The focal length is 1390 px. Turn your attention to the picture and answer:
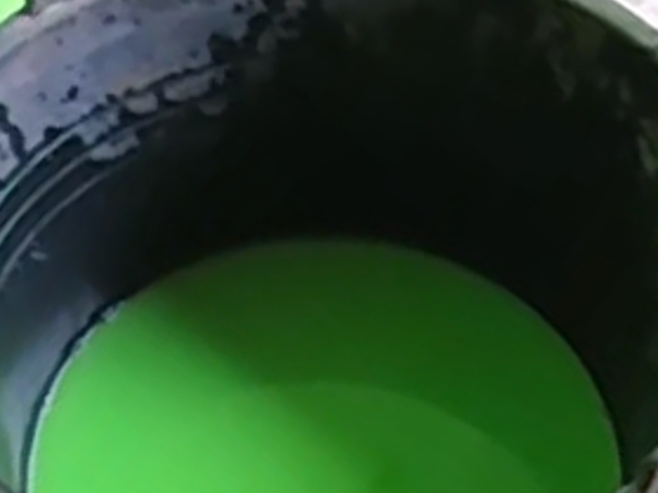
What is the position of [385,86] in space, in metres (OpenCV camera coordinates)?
(0.025, -0.071, 0.626)

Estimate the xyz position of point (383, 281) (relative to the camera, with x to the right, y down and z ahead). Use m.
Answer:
(0.026, 0.017, 0.660)

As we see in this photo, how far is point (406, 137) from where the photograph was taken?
0.635 meters

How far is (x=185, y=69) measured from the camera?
612 millimetres

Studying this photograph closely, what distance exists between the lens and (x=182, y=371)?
68.3cm

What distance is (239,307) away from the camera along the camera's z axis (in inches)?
26.43

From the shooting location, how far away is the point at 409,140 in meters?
0.635

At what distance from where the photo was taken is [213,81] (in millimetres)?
620

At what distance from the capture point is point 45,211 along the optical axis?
59.7cm

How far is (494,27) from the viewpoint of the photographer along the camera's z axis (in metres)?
0.585

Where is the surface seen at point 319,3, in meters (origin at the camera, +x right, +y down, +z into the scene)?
(-0.004, -0.104, 0.604)

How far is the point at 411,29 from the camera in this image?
0.606 meters
